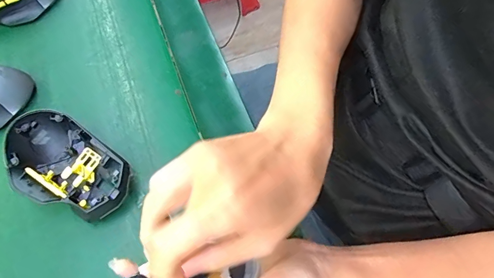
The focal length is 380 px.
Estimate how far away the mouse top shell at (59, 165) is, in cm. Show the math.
Opposite edges: (5, 135), (126, 195)
Real size ~ 12.3 cm
Size in the image = sqrt((126 - 5)**2 + (195 - 135)**2) = 135 px
Distance = focal length * real size / size in the image = 380 * 12.3 / 135 = 34.6 cm
